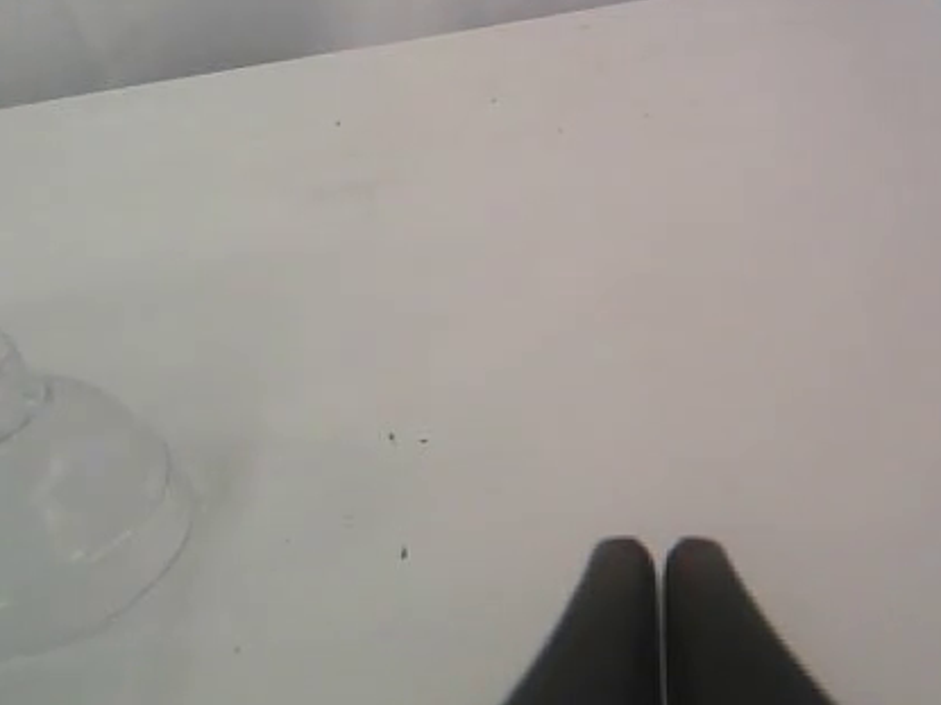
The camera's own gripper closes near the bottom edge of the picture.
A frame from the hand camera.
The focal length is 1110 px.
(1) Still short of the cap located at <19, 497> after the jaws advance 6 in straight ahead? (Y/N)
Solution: Y.
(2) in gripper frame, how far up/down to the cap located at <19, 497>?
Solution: Move 3.3 in down.
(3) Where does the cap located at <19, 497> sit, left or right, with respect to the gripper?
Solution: Left, judging by the image.
